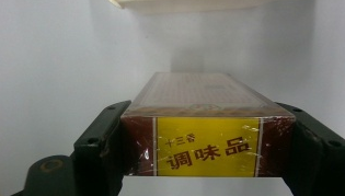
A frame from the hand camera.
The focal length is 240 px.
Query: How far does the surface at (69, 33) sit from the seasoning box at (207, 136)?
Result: The real-world distance between the seasoning box at (207, 136) and the surface at (69, 33) is approximately 19.9 cm.
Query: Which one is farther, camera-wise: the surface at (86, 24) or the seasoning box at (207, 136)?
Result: Ranking the surface at (86, 24) and the seasoning box at (207, 136) by depth, the farther comes out as the surface at (86, 24).
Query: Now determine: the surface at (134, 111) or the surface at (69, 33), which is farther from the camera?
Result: Comparing how far the surface at (134, 111) and the surface at (69, 33) are from the camera, the farther is the surface at (69, 33).
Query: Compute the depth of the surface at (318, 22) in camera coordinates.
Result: From where the picture was taken, the surface at (318, 22) is about 22.1 cm away.
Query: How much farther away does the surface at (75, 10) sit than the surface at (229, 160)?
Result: In this image, the surface at (75, 10) is behind the surface at (229, 160) by roughly 14.4 cm.
